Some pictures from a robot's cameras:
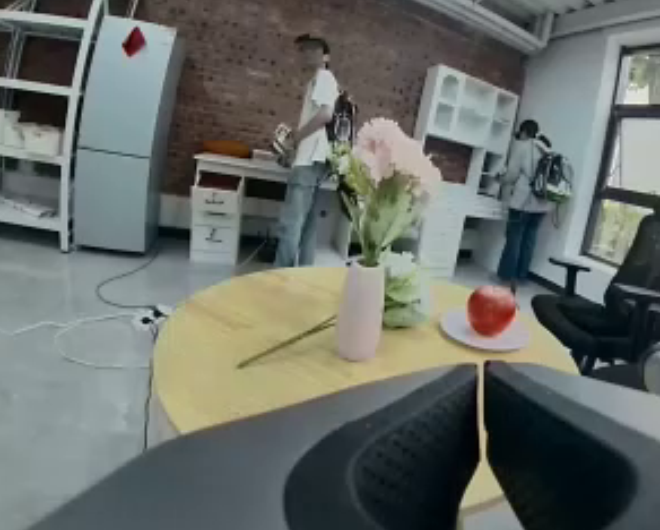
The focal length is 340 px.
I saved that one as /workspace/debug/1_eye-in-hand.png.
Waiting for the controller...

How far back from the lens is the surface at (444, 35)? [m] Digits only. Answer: 2.76
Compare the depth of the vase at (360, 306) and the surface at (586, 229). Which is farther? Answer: surface at (586, 229)
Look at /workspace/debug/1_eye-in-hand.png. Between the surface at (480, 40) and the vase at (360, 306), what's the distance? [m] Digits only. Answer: 3.64
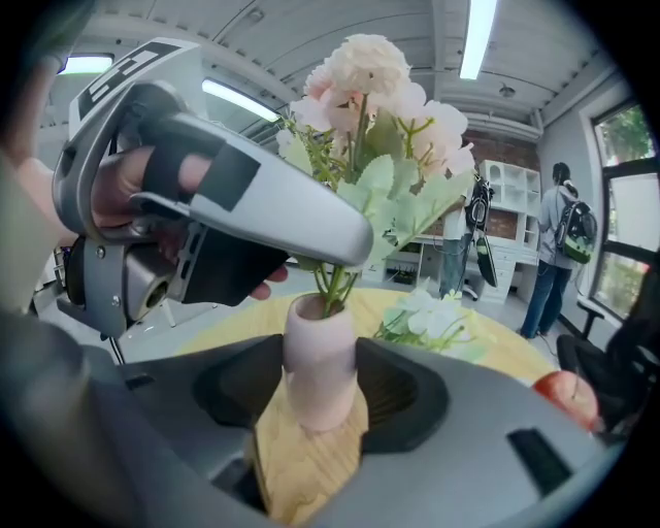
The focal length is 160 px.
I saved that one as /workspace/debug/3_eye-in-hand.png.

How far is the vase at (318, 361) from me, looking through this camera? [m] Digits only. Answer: 0.07
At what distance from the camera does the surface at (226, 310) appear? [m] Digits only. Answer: 1.49
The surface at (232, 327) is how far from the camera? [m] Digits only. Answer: 0.26
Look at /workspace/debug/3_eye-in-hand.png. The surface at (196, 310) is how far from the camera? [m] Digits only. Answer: 1.42
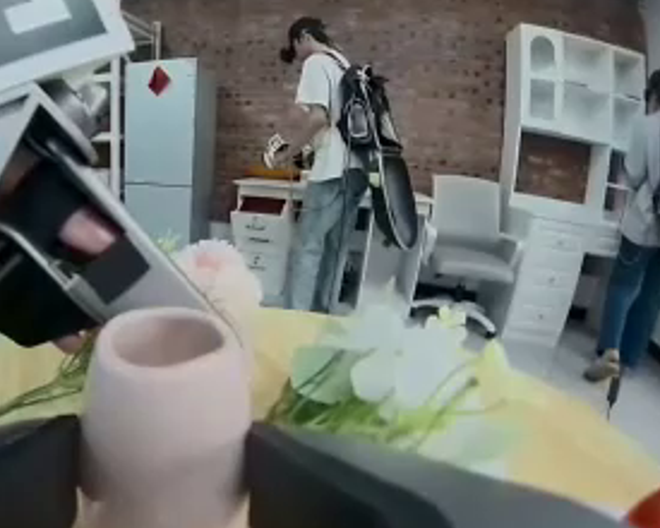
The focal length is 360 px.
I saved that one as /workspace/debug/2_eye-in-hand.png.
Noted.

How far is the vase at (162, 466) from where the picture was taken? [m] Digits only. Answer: 0.08
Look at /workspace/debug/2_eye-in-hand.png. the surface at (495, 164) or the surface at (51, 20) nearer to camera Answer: surface at (51, 20)
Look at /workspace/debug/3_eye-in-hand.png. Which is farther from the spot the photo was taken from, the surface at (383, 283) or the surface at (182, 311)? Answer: surface at (383, 283)
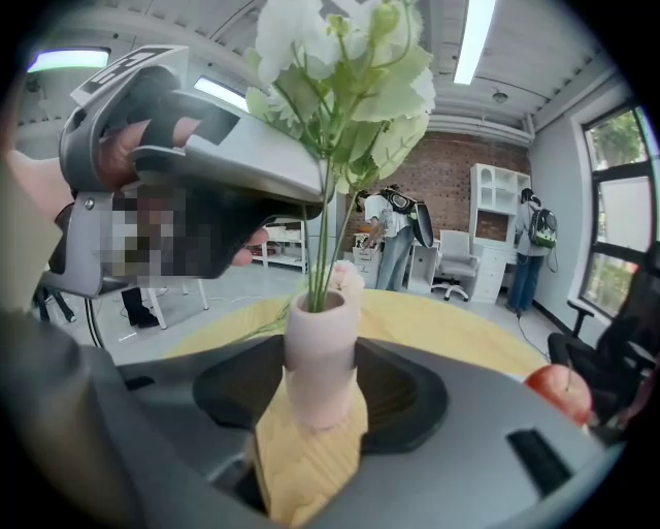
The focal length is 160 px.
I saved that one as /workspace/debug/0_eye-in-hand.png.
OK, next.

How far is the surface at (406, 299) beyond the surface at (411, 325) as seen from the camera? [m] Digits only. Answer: 0.09
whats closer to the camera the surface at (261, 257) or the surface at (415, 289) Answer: surface at (415, 289)
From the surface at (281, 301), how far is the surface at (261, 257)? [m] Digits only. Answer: 3.05
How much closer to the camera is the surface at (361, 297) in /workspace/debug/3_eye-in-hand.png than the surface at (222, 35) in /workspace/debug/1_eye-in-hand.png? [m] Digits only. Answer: 2.14
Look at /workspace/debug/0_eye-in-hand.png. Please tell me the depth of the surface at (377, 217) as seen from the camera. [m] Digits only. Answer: 1.43
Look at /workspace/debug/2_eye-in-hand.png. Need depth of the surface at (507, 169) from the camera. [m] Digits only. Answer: 2.51
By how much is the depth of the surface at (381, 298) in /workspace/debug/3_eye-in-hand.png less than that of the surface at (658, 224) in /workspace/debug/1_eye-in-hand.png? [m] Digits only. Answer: 0.74
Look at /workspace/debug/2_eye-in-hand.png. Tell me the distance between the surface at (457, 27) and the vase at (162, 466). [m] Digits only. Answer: 3.06
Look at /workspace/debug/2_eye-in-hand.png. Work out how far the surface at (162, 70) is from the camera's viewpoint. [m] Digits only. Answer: 1.94
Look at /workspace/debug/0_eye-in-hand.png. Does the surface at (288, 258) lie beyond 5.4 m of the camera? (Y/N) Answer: N
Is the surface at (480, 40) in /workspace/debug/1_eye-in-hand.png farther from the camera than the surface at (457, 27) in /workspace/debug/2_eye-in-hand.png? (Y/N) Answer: Y
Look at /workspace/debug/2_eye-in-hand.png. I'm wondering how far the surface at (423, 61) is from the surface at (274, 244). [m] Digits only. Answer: 1.65
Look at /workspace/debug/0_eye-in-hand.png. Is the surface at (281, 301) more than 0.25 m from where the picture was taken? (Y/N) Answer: Y
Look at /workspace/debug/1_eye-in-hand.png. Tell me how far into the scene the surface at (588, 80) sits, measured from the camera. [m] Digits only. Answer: 2.17
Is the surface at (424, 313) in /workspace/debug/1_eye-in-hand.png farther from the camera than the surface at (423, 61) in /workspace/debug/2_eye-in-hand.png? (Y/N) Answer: N
